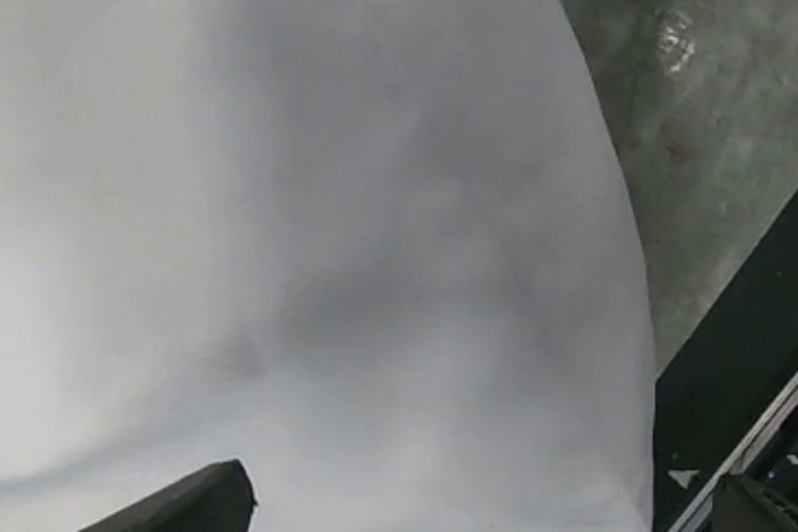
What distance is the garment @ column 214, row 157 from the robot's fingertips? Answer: approximately 79 mm
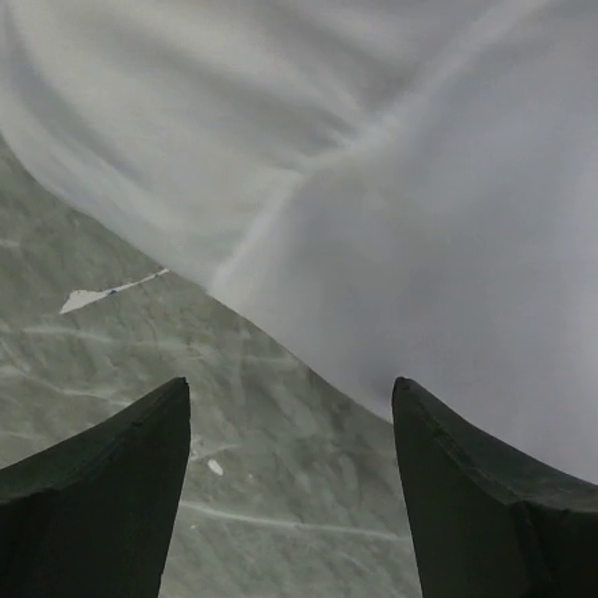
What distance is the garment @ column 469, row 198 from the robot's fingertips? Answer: approximately 75 mm
